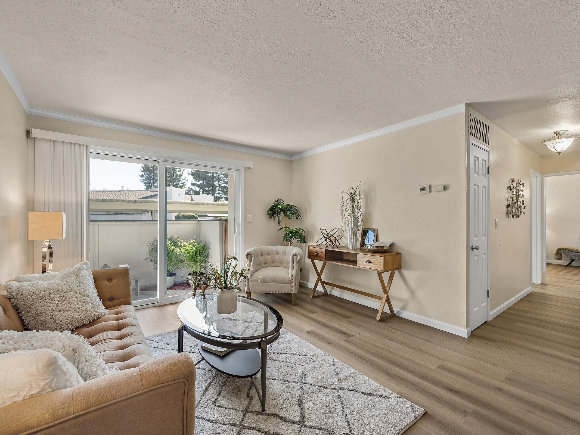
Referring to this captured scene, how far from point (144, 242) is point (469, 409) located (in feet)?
12.8

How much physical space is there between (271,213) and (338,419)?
140 inches

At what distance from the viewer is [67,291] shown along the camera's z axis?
2085mm

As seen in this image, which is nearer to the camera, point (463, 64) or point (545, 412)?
point (545, 412)

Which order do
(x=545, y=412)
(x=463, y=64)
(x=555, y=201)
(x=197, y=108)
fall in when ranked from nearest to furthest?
(x=545, y=412)
(x=463, y=64)
(x=197, y=108)
(x=555, y=201)

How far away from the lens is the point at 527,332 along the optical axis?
10.3ft

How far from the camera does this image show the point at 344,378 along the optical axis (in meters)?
2.22

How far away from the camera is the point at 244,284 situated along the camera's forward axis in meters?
4.44

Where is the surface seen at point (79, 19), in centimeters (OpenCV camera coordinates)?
(-126, -119, 172)

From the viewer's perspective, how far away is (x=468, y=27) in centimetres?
178

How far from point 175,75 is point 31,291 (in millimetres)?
1897

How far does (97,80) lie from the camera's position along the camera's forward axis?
2484 millimetres

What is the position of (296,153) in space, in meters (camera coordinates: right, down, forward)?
(0.12, -1.18, 5.30)

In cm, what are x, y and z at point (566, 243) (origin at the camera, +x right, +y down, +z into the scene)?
(727, 68, 756)

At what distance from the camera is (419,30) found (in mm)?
1814

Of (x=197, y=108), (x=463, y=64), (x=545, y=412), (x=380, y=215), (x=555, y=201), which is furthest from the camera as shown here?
(x=555, y=201)

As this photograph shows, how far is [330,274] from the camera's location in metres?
4.66

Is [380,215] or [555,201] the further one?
[555,201]

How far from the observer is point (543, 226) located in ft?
17.5

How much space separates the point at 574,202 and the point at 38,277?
1075 centimetres

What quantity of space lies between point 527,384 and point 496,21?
253cm

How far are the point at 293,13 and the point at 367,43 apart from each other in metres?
0.58

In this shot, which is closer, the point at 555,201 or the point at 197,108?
the point at 197,108
